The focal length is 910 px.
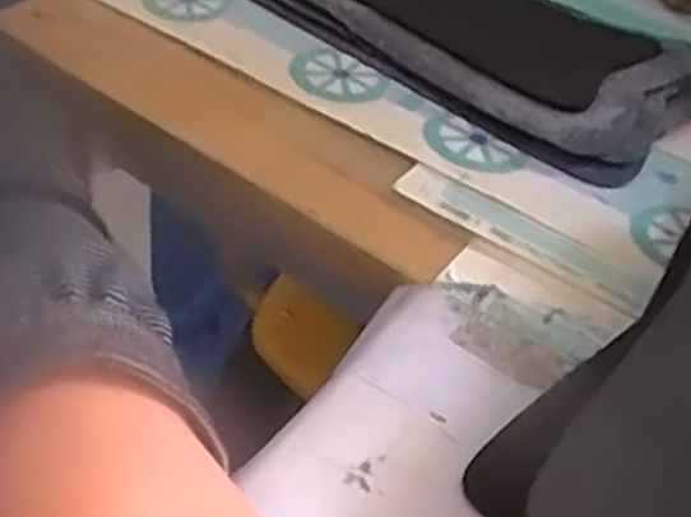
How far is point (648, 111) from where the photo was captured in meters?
0.36

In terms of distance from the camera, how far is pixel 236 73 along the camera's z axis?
365 millimetres

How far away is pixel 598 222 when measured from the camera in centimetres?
32.4

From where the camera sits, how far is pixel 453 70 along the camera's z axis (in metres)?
0.37

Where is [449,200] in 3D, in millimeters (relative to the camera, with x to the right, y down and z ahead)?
(36, -20, 323)

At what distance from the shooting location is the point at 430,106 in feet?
1.19

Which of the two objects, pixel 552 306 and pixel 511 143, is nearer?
pixel 552 306

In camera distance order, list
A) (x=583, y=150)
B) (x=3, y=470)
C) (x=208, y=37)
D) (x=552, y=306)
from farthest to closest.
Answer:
(x=208, y=37) > (x=583, y=150) > (x=552, y=306) > (x=3, y=470)

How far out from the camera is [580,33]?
1.331 feet

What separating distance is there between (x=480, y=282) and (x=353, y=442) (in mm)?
76

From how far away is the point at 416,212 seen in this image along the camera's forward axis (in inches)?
12.56

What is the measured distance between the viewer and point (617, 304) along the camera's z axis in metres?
0.29

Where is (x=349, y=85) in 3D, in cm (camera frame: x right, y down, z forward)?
(0.2, -7.1, 37.5)

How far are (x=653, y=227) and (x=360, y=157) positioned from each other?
10.5 cm

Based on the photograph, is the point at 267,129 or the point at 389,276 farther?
the point at 267,129

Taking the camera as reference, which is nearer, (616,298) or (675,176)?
(616,298)

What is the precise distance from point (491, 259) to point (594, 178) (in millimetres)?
63

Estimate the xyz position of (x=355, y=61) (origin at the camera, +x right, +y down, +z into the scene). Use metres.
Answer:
(0.004, -0.083, 0.384)

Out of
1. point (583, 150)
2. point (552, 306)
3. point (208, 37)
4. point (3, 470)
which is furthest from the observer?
point (208, 37)

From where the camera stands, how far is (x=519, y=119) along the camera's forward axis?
1.156 feet

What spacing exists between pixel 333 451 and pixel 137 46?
219mm

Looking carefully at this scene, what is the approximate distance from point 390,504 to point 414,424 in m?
0.03

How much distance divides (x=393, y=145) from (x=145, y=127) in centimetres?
9.6
